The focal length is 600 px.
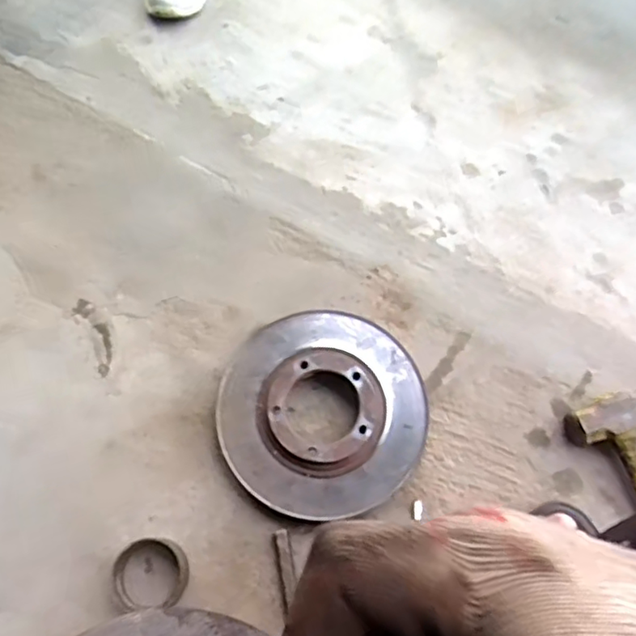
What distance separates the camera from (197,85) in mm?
958

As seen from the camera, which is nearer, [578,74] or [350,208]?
[350,208]

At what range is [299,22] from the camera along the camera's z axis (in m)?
1.042

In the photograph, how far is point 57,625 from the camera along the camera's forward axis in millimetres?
649

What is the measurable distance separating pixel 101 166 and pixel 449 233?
508mm

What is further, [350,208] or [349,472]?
[350,208]

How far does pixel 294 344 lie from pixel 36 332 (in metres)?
0.330

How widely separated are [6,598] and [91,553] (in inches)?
3.93

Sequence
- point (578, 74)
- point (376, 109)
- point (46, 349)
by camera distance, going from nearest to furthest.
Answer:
point (46, 349) → point (376, 109) → point (578, 74)

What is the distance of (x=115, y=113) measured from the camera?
2.978 ft

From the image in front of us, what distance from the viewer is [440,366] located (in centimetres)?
75.0

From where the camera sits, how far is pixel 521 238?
0.844 meters

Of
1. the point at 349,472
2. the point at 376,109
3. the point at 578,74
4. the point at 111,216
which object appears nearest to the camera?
the point at 349,472

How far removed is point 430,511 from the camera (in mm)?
695

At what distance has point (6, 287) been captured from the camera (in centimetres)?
79.9

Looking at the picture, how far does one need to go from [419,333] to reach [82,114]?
1.971ft

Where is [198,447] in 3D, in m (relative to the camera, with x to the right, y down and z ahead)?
(-0.144, 0.156, 0.724)

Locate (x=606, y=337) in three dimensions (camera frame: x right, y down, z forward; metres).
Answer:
(0.375, 0.025, 0.780)

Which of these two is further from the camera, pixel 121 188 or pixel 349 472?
pixel 121 188

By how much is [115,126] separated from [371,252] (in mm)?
426

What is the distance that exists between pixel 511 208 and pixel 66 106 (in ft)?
2.252

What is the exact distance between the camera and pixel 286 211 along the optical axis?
834 millimetres

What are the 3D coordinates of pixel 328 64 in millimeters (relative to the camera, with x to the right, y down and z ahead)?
(18, -423, 1000)
